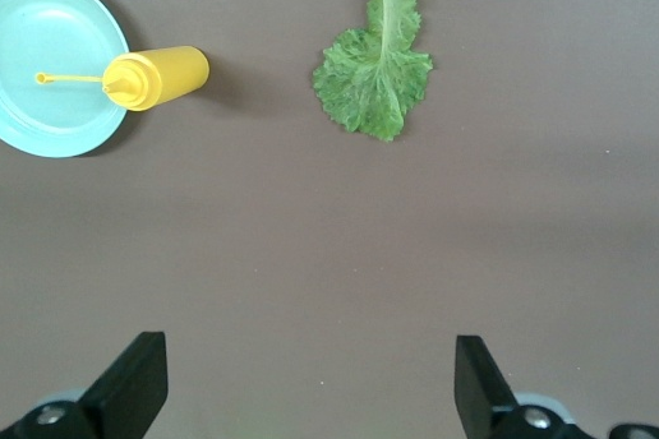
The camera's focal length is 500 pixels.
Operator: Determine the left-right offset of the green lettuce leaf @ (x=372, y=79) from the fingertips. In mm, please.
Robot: Right 40 mm
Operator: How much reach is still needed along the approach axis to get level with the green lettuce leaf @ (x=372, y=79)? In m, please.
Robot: 0.372 m
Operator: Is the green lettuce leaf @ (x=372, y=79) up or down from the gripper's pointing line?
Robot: Up
